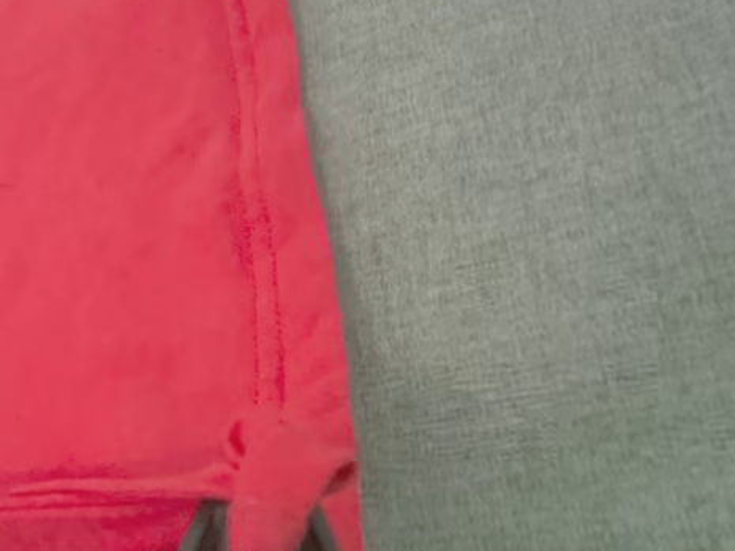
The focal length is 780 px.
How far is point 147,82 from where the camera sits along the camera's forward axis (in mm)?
207

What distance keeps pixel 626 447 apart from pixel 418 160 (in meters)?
0.078

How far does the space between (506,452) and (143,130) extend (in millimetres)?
121

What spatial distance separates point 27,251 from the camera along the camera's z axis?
0.191m

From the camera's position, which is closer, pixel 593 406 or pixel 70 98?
pixel 593 406

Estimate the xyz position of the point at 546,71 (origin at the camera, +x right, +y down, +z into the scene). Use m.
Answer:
(0.039, -0.044, 0.186)

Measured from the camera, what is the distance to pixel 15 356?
0.174 meters

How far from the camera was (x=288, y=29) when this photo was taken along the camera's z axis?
8.17 inches

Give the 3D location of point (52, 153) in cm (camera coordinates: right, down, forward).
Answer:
(-8.5, -3.3, 20.6)

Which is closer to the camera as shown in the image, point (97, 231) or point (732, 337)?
point (732, 337)

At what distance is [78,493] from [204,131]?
0.094 metres

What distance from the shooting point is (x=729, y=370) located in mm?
145

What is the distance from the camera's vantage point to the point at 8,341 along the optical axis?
6.99 inches

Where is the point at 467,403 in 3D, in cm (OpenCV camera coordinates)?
(1.9, 2.5, 15.4)

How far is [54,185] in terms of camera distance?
0.200m

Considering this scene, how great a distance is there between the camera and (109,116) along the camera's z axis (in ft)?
0.673

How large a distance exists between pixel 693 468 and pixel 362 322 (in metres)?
0.068

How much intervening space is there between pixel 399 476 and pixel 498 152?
0.244ft

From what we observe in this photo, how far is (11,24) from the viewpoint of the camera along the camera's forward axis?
0.240m

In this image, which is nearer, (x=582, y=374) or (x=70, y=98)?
(x=582, y=374)

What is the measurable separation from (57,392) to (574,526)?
0.110 meters
